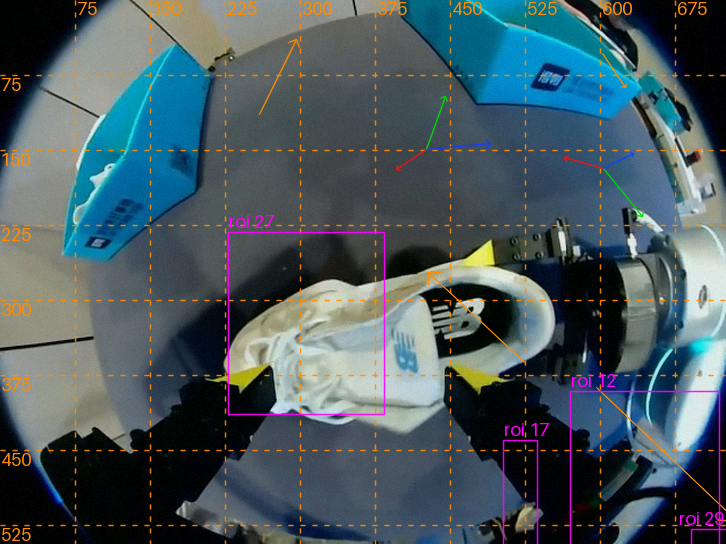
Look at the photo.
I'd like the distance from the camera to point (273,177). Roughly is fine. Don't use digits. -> Two hundred fifty-seven millimetres.
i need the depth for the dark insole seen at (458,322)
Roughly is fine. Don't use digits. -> One hundred eighty-six millimetres.
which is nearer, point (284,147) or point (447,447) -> Point (447,447).
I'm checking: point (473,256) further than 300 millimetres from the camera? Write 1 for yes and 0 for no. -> 0
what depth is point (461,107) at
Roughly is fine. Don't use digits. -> Two hundred thirty-one millimetres.
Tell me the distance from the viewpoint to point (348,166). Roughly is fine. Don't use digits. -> Two hundred forty-six millimetres.
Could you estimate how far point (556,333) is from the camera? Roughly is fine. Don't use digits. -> Two hundred ten millimetres.
